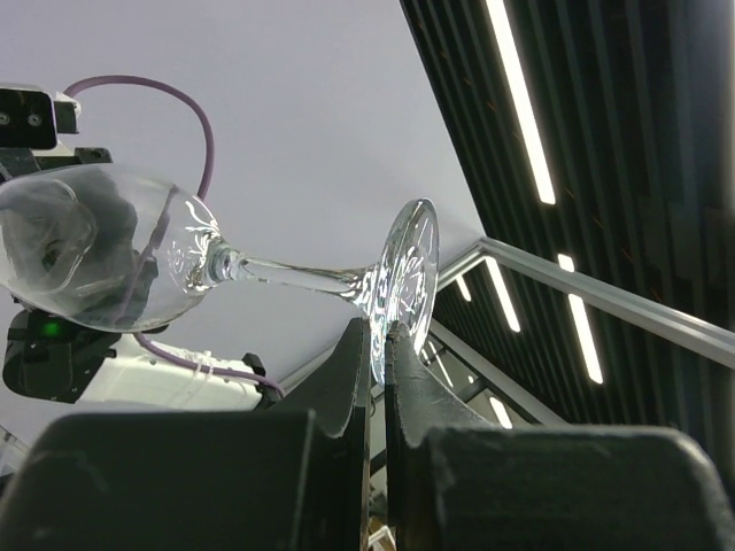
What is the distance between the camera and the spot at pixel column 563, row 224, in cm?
251 cm
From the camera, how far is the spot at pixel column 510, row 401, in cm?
417 cm
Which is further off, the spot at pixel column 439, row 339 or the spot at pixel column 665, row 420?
the spot at pixel column 439, row 339
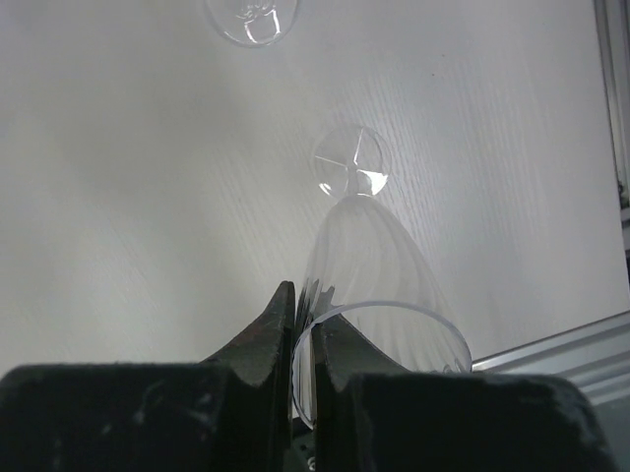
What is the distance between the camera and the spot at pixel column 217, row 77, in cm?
28 cm
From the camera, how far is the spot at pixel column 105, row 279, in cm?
33 cm
